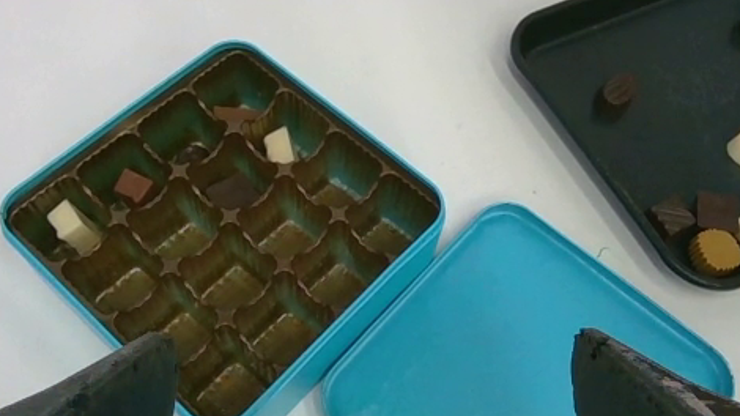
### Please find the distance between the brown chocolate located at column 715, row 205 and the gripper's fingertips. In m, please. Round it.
0.37m

